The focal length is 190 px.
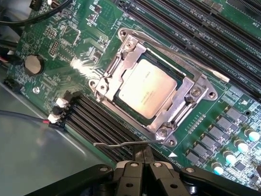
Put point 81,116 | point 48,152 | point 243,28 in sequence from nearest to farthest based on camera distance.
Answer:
1. point 243,28
2. point 48,152
3. point 81,116

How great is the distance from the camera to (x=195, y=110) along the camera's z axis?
165 millimetres

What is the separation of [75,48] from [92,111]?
6.6 centimetres

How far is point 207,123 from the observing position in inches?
6.49

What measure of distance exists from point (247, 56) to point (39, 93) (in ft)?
0.664

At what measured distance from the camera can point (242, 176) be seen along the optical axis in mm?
166

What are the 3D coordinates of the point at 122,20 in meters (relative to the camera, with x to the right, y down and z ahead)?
(-0.007, -0.069, 0.168)

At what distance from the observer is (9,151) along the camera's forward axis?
0.487 ft

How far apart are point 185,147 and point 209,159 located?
2.3 centimetres

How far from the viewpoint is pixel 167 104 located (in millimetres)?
165

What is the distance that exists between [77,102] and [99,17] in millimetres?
85

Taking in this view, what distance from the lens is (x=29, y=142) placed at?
16.8cm

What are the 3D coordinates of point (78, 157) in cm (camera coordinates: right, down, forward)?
(-5.2, 6.0, 18.8)

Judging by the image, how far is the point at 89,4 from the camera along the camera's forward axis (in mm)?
174

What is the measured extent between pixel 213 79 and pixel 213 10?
54 mm

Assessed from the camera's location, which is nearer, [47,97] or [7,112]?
[7,112]

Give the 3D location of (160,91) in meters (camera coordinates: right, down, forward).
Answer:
(0.026, -0.005, 0.164)

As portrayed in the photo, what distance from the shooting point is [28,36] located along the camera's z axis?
0.197 m

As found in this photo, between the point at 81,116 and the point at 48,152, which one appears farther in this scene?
the point at 81,116

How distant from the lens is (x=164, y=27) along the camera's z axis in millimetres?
159

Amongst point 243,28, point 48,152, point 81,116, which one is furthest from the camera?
point 81,116

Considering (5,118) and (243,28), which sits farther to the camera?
(5,118)

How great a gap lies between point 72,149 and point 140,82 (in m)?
0.098
